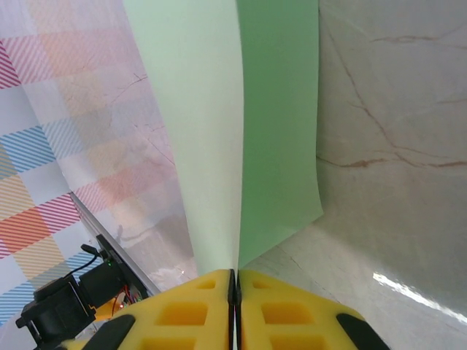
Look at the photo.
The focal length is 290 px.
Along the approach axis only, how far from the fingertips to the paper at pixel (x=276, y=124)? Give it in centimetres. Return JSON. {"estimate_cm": 1.3}
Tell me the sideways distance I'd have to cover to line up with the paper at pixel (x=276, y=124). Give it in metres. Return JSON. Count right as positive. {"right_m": 0.012}
